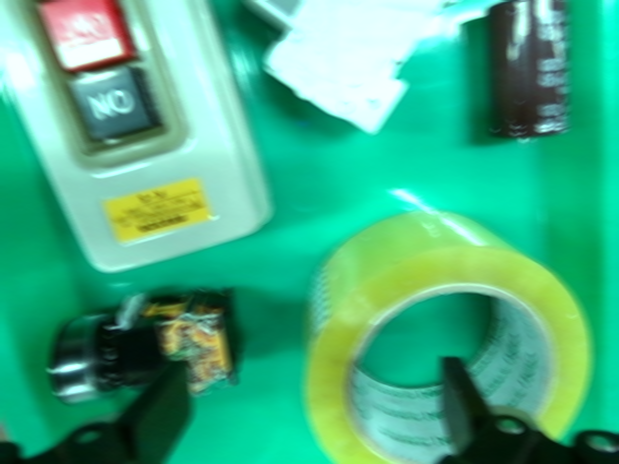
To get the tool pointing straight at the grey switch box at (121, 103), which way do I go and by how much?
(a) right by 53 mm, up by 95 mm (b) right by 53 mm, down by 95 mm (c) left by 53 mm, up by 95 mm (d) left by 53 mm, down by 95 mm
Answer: (c) left by 53 mm, up by 95 mm
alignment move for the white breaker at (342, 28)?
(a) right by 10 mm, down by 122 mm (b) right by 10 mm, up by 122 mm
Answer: (b) right by 10 mm, up by 122 mm
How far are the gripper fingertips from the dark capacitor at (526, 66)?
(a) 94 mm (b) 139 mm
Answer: (b) 139 mm
